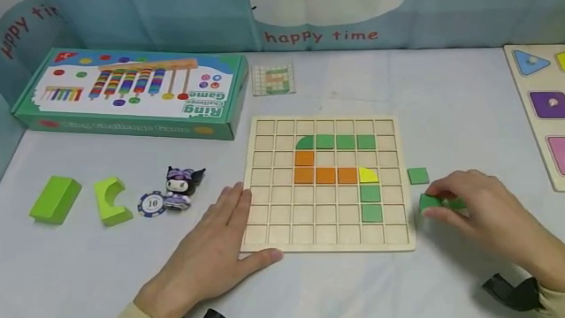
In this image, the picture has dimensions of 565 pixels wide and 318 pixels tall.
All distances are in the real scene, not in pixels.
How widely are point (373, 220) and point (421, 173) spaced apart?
0.10m

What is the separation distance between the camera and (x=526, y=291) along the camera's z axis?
420mm

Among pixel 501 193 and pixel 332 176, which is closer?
pixel 501 193

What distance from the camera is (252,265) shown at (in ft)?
1.68

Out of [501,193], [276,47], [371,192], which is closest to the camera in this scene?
[501,193]

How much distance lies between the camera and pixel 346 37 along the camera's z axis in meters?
0.67

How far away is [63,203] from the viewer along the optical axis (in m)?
0.58

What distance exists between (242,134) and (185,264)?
236mm

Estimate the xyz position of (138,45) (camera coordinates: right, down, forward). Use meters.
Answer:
(-0.243, -0.214, 0.717)

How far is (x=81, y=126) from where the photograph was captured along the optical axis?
2.097 feet

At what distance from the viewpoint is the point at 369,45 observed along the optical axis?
0.68 metres

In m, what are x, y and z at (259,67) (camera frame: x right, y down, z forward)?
(-0.039, -0.171, 0.699)

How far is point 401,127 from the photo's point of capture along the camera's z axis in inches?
24.07

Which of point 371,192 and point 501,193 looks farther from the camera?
point 371,192

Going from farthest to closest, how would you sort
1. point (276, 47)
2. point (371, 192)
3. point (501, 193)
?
1. point (276, 47)
2. point (371, 192)
3. point (501, 193)

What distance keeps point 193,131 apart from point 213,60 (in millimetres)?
135

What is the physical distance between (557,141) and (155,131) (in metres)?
0.58

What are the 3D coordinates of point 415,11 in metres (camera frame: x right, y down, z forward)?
(0.203, -0.249, 0.603)

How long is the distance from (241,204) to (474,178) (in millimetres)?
289

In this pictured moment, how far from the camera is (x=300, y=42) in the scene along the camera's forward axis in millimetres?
688

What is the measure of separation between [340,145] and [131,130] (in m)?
0.30

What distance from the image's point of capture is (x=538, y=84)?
24.90 inches
